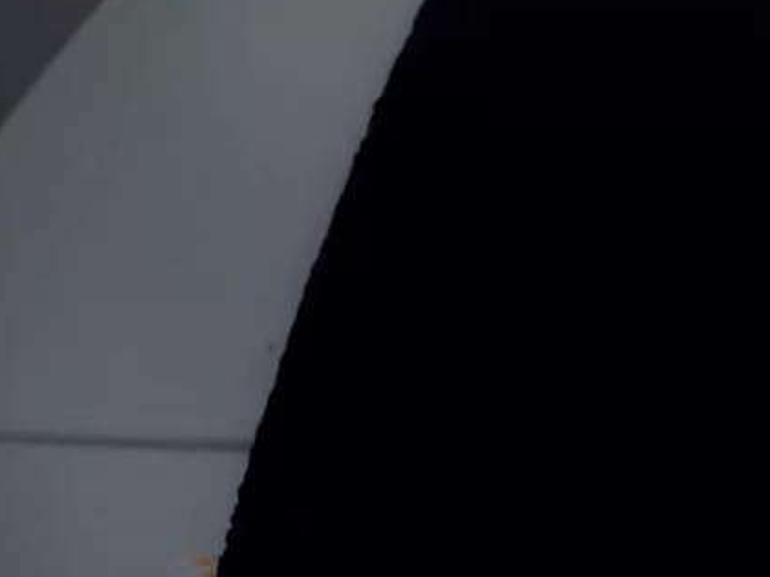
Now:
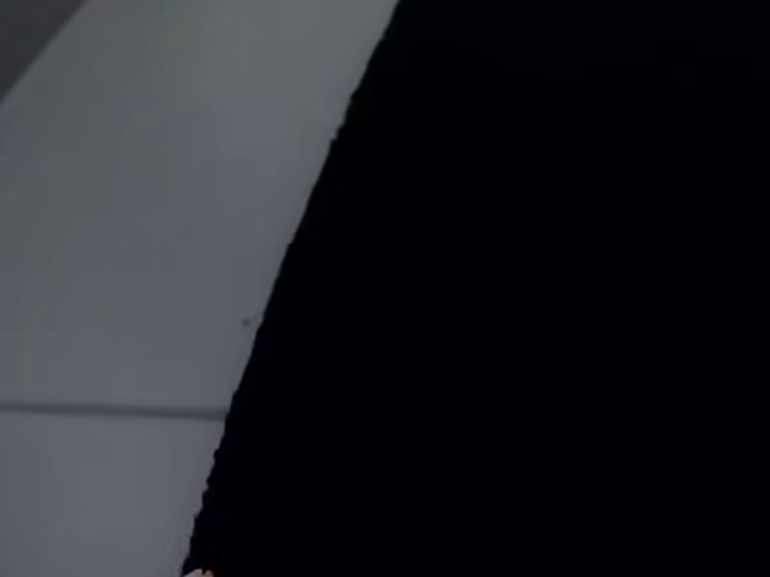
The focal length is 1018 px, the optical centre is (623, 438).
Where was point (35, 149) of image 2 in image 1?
[45, 168]
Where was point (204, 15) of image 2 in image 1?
[217, 26]
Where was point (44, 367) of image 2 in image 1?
[59, 396]
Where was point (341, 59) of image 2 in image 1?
[362, 68]
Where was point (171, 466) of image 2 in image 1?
[194, 500]
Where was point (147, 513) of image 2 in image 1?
[170, 551]
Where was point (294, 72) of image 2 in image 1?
[313, 82]
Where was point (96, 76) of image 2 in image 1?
[107, 90]
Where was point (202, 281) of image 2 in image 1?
[222, 303]
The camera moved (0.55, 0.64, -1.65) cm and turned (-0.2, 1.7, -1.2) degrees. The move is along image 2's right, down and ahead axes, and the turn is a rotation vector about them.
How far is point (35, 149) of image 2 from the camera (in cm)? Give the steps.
In image 1: (45, 168)
Lens distortion: too large to triangulate
Depth by eye ≈ 42.6 cm
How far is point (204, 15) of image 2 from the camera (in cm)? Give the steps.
In image 1: (217, 26)
Lens distortion: too large to triangulate
Depth by eye ≈ 50.1 cm
